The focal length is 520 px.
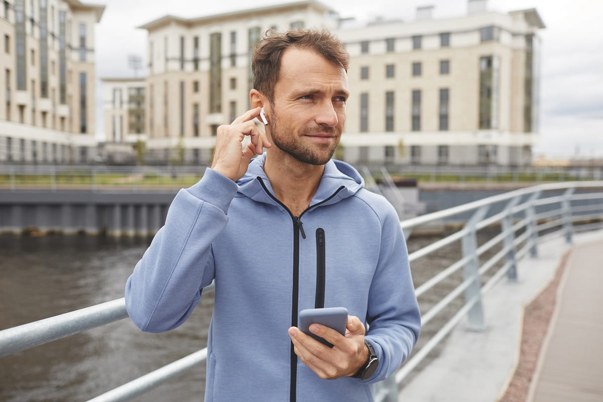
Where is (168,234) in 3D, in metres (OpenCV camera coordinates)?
(-0.32, 0.08, 1.25)

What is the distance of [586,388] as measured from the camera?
3.18m

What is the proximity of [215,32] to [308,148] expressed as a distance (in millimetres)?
54582

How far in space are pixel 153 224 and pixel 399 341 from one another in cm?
2352

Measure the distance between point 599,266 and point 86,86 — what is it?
54.0 meters

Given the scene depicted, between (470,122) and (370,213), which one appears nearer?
(370,213)

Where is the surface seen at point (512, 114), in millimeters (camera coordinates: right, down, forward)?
(18662, -7656, 46312)

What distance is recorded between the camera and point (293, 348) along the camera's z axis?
4.66 feet

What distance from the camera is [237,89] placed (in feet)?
170

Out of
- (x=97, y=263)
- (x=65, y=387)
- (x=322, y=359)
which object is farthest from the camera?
(x=97, y=263)

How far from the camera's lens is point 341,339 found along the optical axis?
1212mm

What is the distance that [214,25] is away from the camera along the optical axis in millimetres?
52875

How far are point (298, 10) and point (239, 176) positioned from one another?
4957 centimetres

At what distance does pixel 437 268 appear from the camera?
53.6ft

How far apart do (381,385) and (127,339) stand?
944 cm

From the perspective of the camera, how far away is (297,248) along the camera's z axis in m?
1.42

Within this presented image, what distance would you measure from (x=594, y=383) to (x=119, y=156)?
5875 cm

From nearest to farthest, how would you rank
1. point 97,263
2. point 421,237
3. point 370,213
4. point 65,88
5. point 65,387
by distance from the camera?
point 370,213, point 65,387, point 97,263, point 421,237, point 65,88

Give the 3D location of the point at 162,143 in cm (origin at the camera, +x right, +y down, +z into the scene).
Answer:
(-1463, -603, 5500)

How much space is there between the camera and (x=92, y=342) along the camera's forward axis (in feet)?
35.9

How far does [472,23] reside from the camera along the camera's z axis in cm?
4359

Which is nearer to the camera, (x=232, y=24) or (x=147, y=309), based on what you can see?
(x=147, y=309)

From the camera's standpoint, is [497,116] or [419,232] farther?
[497,116]
